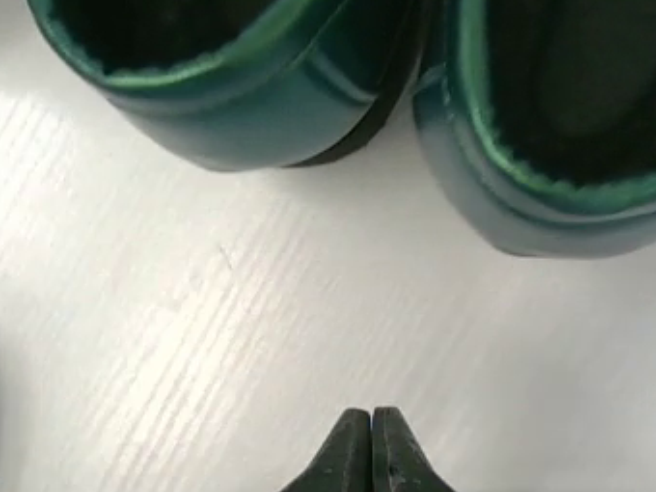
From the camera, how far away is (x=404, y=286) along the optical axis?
0.227 meters

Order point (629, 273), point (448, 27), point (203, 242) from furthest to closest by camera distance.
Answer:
point (203, 242)
point (629, 273)
point (448, 27)

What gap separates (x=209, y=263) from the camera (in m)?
0.236

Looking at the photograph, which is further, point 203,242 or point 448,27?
point 203,242

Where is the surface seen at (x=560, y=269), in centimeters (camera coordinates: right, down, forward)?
(6.9, 0.7, 22.0)

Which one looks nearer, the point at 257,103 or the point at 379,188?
the point at 257,103

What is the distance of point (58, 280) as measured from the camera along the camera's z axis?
244mm

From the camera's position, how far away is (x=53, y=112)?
246 mm

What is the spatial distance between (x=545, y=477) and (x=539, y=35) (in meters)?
0.126

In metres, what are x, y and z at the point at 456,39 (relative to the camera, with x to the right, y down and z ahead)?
(0.021, -0.033, 0.123)

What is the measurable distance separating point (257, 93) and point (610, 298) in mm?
129

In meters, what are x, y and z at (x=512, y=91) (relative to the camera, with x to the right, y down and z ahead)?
(0.044, -0.036, 0.180)

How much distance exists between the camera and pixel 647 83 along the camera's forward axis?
0.178 metres

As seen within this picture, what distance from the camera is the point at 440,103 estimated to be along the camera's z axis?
13.1 cm

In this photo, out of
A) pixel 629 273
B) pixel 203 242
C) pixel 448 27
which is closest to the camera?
pixel 448 27

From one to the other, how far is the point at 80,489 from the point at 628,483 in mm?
171

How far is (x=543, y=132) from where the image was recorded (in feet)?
0.594

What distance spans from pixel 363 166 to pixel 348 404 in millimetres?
72

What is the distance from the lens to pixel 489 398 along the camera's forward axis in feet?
0.728

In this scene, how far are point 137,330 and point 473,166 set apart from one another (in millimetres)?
145

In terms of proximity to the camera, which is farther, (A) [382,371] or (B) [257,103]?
(A) [382,371]

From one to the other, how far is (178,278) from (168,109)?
0.107m

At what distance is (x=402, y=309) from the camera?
0.227 m
